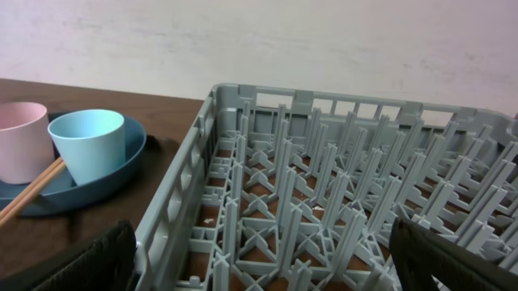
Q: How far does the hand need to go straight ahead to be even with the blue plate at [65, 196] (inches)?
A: 5.8
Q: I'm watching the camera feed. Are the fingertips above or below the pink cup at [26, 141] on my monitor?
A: below
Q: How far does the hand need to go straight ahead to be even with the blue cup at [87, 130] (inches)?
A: 9.2
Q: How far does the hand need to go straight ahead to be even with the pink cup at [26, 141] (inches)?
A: 7.6
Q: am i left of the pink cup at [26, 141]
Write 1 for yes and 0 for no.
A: 0
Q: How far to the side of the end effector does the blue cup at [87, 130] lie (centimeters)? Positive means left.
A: 21.5
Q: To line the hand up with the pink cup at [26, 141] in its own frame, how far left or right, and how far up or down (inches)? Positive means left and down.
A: 10.2, 1.9
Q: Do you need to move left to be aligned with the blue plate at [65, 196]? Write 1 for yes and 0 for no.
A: 1
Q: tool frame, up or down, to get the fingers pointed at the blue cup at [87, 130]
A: down
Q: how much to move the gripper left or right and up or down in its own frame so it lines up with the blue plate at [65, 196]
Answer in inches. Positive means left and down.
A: 7.8, 3.5
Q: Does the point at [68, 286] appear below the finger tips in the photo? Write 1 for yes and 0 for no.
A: 1
